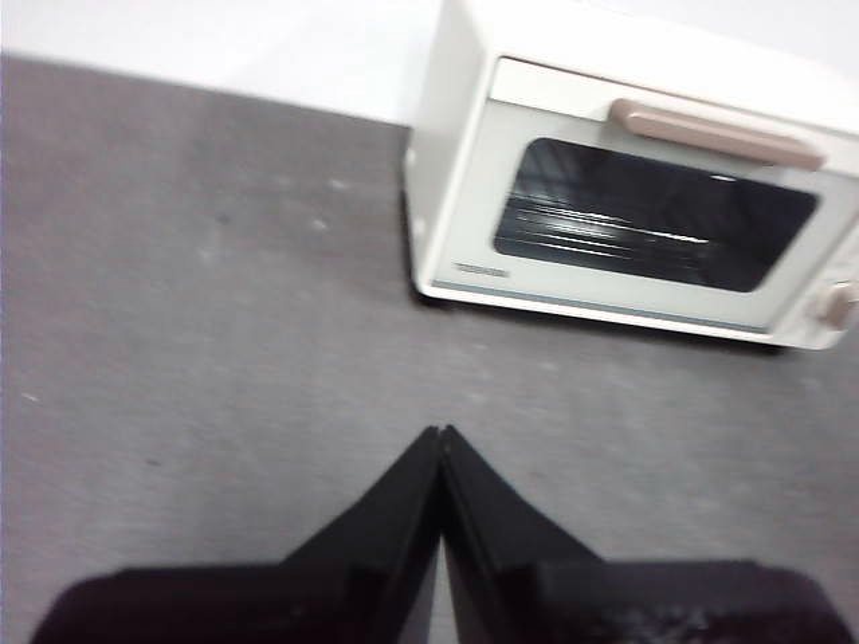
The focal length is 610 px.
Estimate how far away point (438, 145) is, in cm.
43.6
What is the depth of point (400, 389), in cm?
40.2
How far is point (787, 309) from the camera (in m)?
0.49
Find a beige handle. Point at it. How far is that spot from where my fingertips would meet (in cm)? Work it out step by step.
Where the fingertips would meet: at (444, 469), depth ≈ 12.3 cm
Beige handle: at (642, 120), depth ≈ 34.5 cm
Forward = object depth - fingertip depth = 34.5 - 12.3 = 22.2 cm
Right of the fingertips ≈ 11.3 cm
Down from the fingertips ≈ -14.4 cm
Distance = √(forward² + right² + down²) = √(22.2² + 11.3² + (-14.4)²) = 28.8 cm
